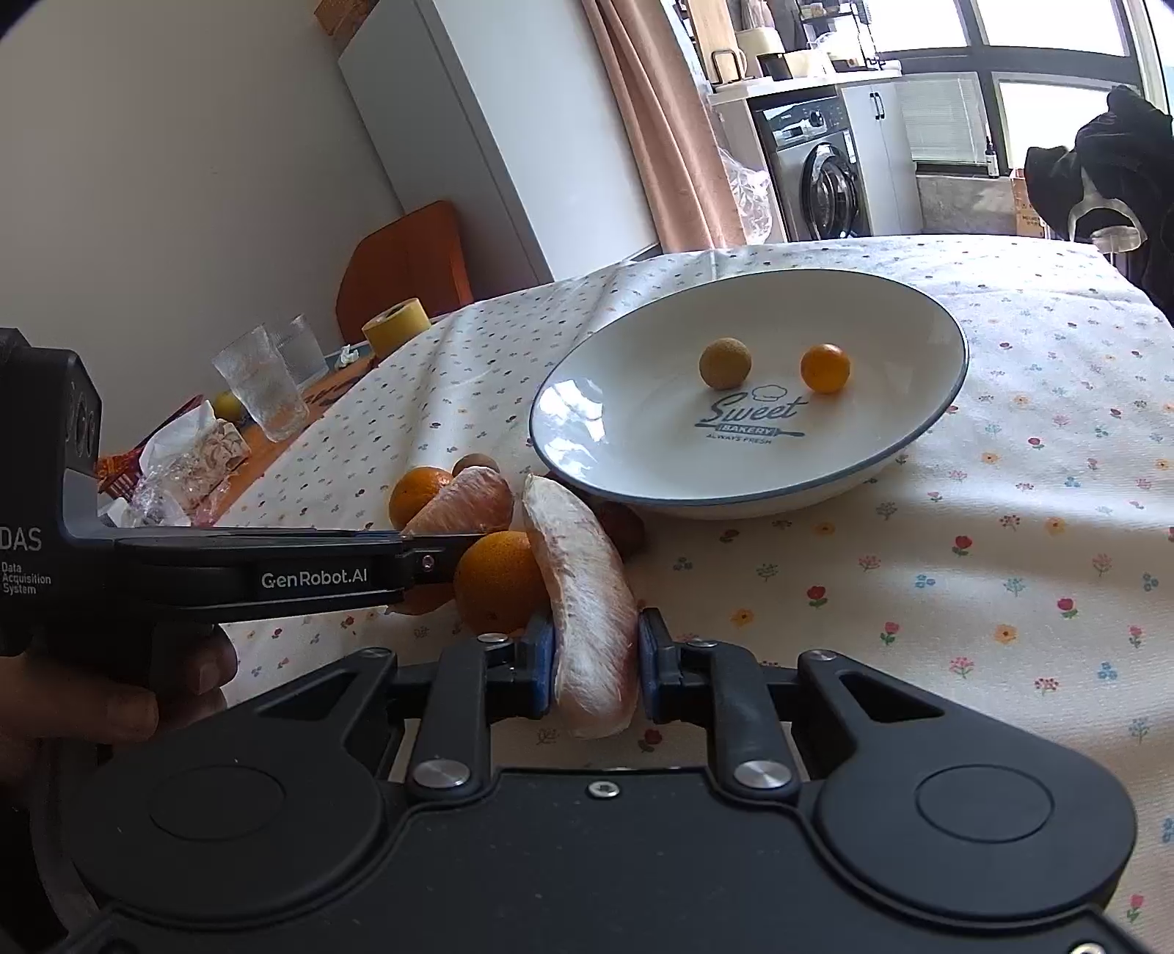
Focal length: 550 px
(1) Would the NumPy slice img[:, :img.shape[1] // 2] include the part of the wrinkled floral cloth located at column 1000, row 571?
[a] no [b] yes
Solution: [a] no
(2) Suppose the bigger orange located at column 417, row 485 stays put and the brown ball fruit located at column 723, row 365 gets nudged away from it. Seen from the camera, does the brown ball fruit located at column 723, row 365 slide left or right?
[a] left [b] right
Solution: [b] right
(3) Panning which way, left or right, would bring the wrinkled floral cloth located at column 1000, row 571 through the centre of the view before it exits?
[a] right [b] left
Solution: [a] right
